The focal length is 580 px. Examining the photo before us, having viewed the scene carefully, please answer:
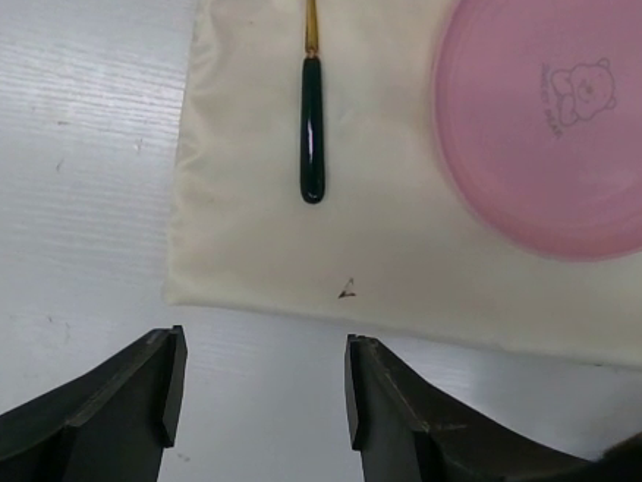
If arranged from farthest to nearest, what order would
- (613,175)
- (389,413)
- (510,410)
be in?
(510,410) > (613,175) > (389,413)

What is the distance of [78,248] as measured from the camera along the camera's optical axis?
35.2cm

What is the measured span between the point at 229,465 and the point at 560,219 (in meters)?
0.275

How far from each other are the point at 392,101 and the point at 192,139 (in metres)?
0.120

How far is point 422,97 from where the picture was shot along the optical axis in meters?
0.351

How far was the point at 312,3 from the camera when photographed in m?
0.333

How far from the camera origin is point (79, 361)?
36.7 cm

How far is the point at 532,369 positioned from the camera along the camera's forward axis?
0.398 metres

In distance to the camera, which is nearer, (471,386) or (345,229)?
(345,229)

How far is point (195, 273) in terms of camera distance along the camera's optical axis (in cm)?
35.7

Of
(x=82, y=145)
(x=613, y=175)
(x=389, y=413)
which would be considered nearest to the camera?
(x=389, y=413)

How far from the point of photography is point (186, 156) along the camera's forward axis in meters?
0.345

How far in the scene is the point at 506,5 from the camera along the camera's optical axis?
13.59 inches

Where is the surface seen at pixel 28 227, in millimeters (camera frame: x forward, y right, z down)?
(346, -181, -8)

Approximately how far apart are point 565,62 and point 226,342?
0.268 meters

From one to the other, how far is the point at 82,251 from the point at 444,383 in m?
0.255

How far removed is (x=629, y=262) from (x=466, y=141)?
5.34 inches

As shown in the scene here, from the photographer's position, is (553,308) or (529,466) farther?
(553,308)

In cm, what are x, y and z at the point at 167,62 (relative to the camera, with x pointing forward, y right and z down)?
(33.7, -8.9, -10.4)

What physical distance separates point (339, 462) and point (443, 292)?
0.142 metres

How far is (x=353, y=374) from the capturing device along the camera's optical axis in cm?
14.5

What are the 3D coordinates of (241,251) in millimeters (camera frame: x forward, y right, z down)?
(359, -50, 7)

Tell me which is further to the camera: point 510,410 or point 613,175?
point 510,410
